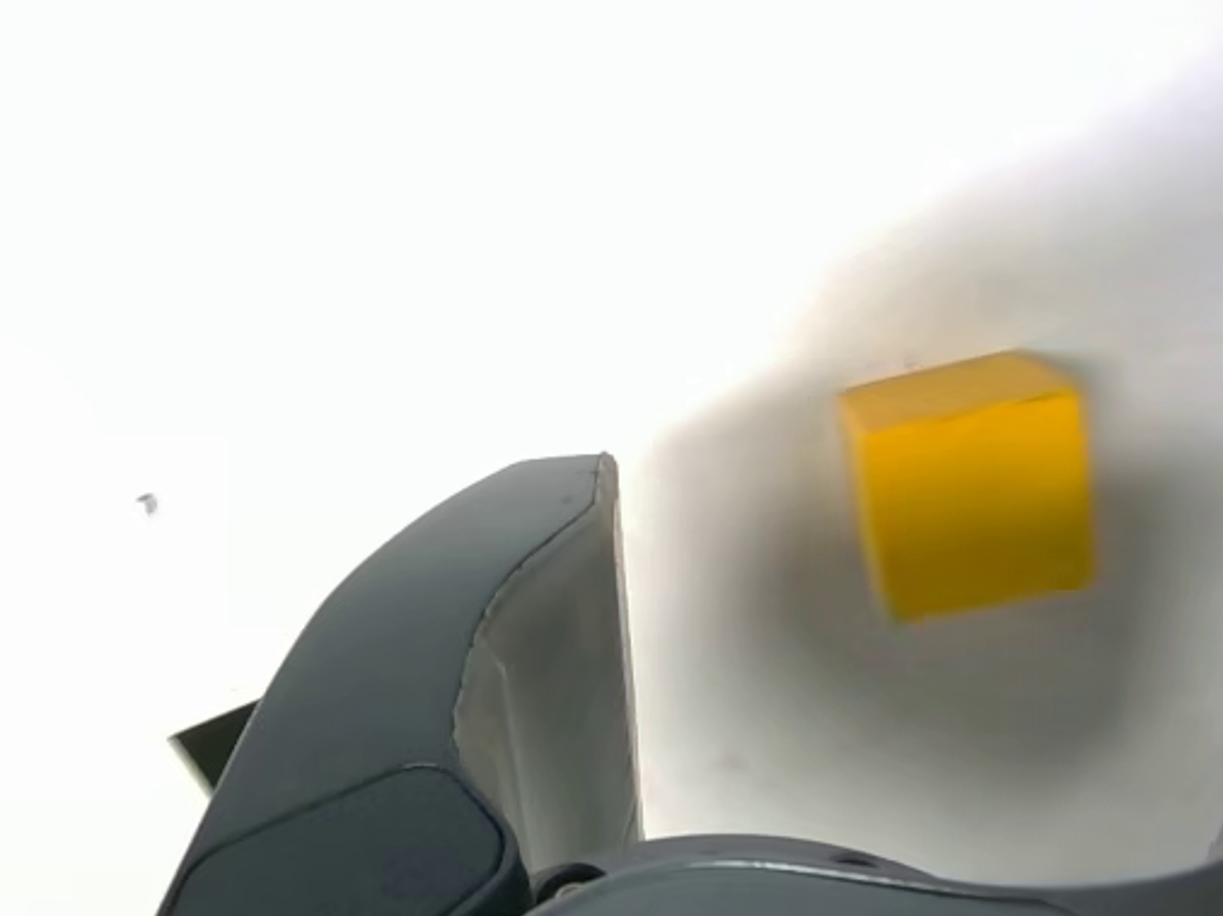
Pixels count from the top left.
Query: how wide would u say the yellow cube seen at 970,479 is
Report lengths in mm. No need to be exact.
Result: 44
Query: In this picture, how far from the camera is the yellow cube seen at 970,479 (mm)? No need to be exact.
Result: 179
